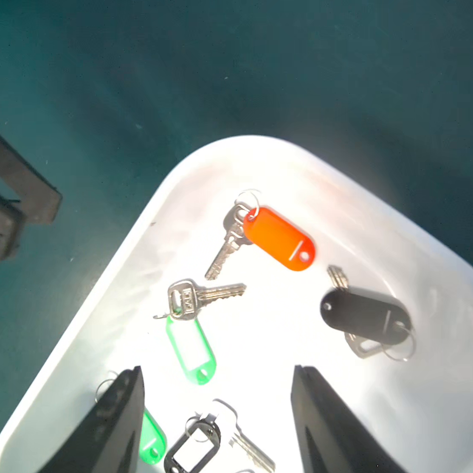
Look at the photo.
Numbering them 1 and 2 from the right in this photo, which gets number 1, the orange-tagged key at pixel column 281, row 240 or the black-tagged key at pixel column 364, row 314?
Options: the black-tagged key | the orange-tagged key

the black-tagged key

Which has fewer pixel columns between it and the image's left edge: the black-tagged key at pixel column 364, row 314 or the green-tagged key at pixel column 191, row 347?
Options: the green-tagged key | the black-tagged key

the green-tagged key

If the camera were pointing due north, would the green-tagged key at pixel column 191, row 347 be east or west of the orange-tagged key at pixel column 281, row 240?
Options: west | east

west

